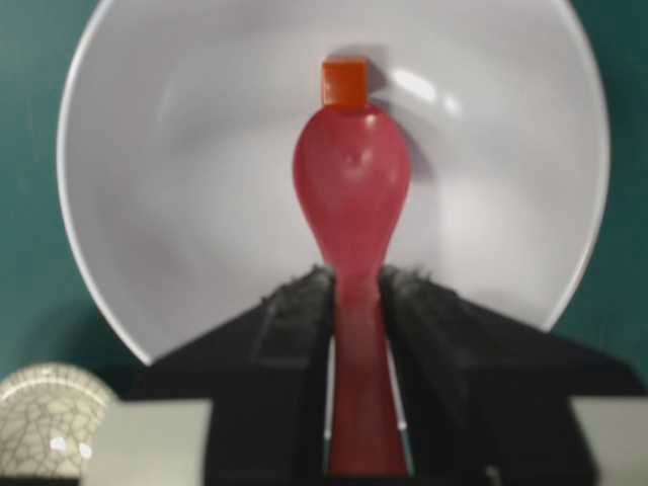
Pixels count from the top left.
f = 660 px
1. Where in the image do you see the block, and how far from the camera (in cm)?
<343, 81>, 21.0 cm
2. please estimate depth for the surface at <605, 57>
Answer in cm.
24.1
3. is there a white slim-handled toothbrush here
Nope.
